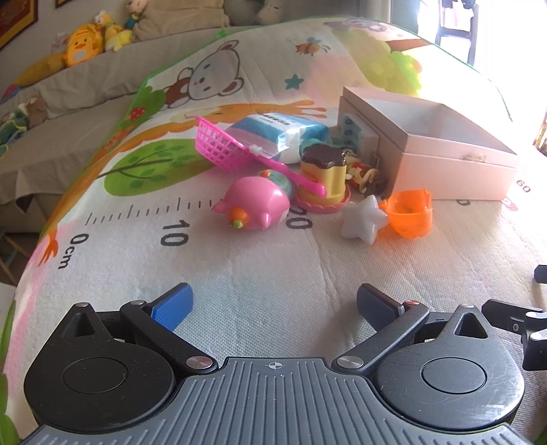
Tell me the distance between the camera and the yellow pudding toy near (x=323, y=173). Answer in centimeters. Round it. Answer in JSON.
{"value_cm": 20}
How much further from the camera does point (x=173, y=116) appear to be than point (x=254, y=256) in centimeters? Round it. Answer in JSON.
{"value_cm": 26}
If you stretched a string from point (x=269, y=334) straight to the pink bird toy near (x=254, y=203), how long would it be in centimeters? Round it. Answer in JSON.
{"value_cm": 9}
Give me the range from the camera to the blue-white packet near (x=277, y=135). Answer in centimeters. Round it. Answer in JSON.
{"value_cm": 22}
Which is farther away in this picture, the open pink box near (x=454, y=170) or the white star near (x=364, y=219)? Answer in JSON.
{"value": "open pink box"}
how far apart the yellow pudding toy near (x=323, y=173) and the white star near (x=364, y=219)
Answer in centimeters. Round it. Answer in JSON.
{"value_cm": 5}
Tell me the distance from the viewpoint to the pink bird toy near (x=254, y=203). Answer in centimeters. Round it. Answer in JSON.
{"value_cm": 18}
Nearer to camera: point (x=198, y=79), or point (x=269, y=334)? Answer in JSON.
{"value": "point (x=269, y=334)"}
